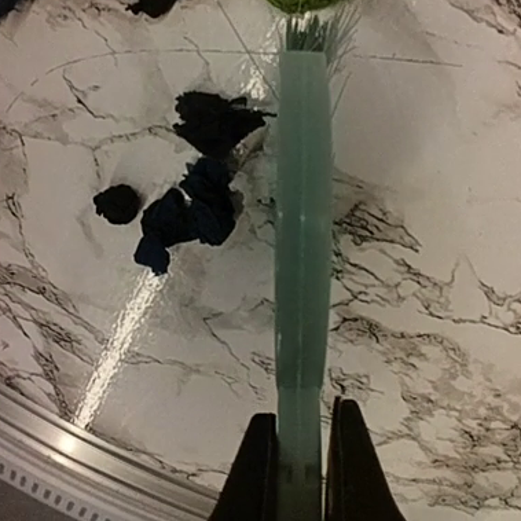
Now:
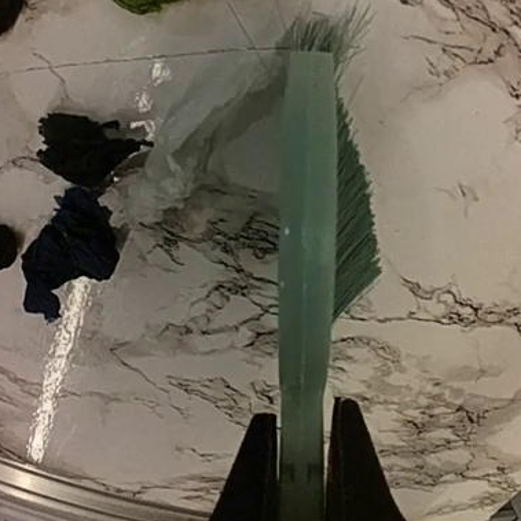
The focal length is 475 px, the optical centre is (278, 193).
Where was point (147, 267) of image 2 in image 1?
[255, 241]
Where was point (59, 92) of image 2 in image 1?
[203, 73]
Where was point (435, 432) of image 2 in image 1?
[488, 448]
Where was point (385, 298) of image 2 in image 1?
[462, 299]
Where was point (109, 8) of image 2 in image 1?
[254, 8]
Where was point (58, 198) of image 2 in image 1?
[189, 165]
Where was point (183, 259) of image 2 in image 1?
hidden
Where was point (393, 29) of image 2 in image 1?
[490, 54]
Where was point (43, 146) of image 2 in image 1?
[179, 120]
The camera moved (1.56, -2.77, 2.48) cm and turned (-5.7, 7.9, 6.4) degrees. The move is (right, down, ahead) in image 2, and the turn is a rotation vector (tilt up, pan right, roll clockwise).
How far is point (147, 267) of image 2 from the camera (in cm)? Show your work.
Same point in image 1: (255, 241)
Lens distortion: small
Without the rotation = (255, 241) rotated by (5.7, -7.9, -6.4) degrees = (192, 200)
Disparity in y = 200 - 267 = -67 px
Pixels from centre = 200 - 193 = 7 px
Depth = (focal length · move down - pixels from centre · move ahead) / disparity = (475 · (-2.77) - 7 · 2.48) / (-67) = (-1315.75 - 17.36) / (-67) = -1333.11 / (-67) = 19.9 cm
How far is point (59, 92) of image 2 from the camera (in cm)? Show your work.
Same point in image 1: (203, 73)
Lens distortion: too large to triangulate
Estimated depth ≈ 16.0 cm
